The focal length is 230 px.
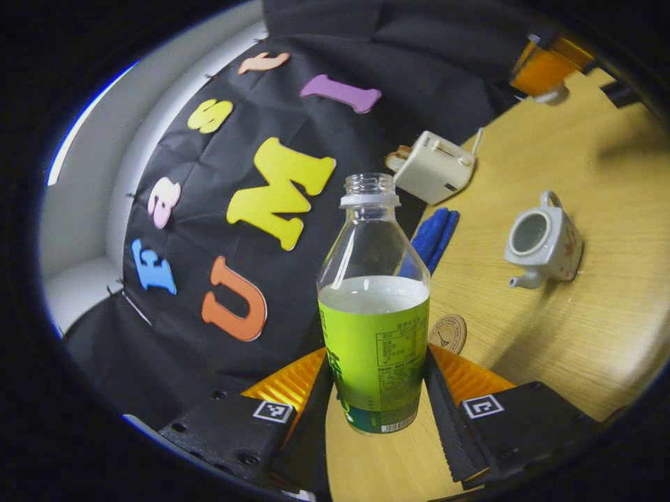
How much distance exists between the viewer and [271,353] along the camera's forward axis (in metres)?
0.664

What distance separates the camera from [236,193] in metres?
0.635

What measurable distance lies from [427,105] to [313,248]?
68.9 centimetres

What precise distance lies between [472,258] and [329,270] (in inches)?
11.65

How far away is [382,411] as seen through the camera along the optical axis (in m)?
0.094

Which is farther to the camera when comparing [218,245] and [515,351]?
[218,245]

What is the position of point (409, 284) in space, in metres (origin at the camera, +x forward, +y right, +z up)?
(0.093, 0.032, -0.017)

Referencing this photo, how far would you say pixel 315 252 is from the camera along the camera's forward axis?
2.059 feet

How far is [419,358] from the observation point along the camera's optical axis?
0.326 ft

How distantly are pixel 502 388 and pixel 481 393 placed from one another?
1.2 cm

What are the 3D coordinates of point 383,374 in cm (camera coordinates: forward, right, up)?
(9.0, 2.1, -6.7)

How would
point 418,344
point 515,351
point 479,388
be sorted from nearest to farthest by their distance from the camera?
point 479,388 → point 418,344 → point 515,351

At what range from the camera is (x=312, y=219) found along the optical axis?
0.623 metres

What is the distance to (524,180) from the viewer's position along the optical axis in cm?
23.8

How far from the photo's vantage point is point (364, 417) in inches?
3.84

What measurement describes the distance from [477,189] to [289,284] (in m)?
0.564

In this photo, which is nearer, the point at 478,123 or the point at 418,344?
the point at 418,344

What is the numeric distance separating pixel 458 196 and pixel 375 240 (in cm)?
45.9

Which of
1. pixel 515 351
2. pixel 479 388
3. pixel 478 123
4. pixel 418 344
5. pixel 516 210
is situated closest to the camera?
pixel 479 388

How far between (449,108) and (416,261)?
0.823 metres

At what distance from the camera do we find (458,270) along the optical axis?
32.6 centimetres

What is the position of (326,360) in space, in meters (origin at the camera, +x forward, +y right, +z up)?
(0.121, -0.008, -0.075)

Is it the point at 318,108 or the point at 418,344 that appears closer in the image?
the point at 418,344
